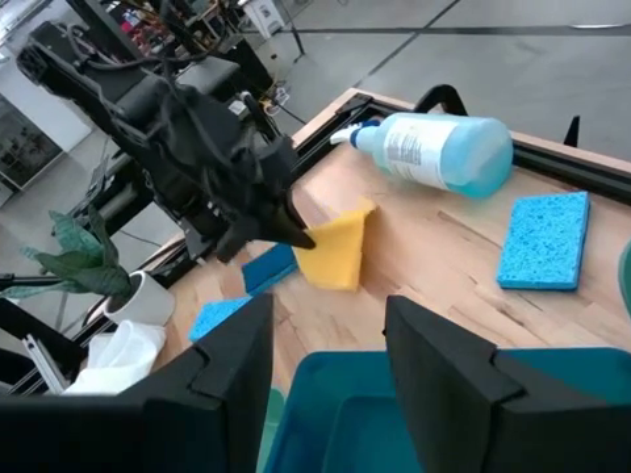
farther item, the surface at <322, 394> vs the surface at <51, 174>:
The surface at <51, 174>
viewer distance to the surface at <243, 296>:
25.0 inches
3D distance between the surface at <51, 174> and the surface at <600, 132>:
223.8 inches
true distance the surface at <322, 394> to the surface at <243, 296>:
10.1 inches
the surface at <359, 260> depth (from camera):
20.6 inches
